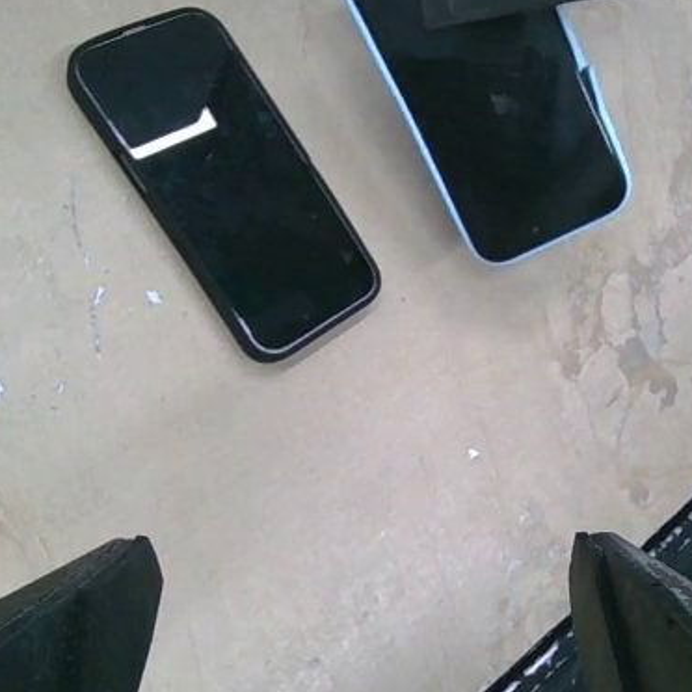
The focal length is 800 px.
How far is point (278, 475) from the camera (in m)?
0.34
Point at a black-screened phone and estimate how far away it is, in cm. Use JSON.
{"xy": [168, 92], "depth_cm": 33.6}
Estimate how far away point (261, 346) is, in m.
0.34
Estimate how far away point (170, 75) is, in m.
0.34
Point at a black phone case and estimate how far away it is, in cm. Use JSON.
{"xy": [261, 354], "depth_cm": 33.9}
